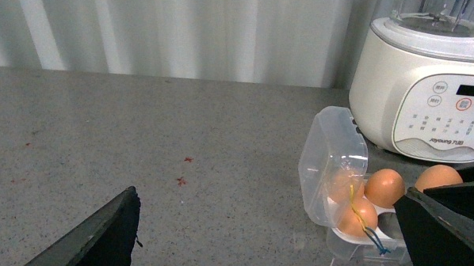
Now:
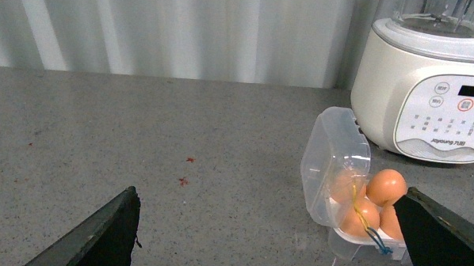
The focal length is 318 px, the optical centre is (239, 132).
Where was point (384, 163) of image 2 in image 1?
[382, 162]
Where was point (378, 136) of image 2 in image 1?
[376, 135]
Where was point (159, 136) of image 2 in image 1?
[157, 136]
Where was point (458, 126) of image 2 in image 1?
[456, 125]
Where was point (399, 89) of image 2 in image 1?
[397, 89]
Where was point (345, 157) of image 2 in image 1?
[343, 156]
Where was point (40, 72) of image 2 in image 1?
[37, 72]
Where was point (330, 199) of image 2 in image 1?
[328, 198]
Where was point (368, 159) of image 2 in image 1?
[366, 159]
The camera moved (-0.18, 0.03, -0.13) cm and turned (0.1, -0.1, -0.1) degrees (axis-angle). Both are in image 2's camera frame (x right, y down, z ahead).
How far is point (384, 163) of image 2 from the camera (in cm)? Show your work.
In image 1: (382, 162)
Lens distortion: small
With the camera's turn undone = (382, 162) rotated by (-0.1, 0.1, 0.1) degrees = (383, 163)
Disparity in x = 383 - 384 = -1 px, too small to triangulate
Estimated depth ≈ 48.4 cm
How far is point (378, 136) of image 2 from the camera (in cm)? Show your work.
In image 1: (376, 135)
Lens distortion: small
With the camera's turn undone = (376, 135) rotated by (-0.1, 0.1, 0.1) degrees = (377, 136)
Disparity in x = 377 - 378 = -1 px, too small to triangulate
Estimated depth ≈ 48.1 cm
